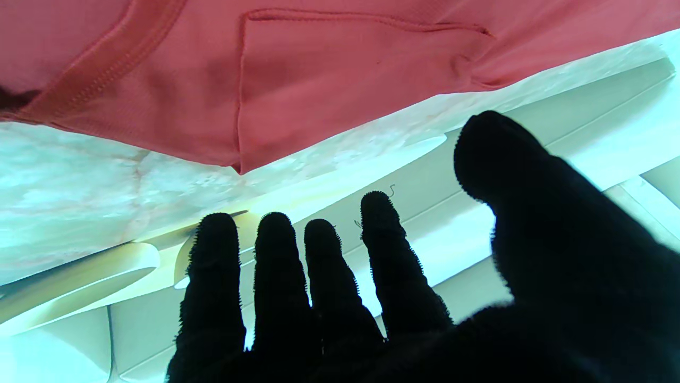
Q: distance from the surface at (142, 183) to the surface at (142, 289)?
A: about 17.4 centimetres
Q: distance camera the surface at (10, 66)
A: about 10.6 centimetres
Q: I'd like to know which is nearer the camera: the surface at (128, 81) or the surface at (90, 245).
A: the surface at (128, 81)
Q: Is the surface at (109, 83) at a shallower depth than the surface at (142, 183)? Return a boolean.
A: true
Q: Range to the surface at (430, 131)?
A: about 33.7 centimetres
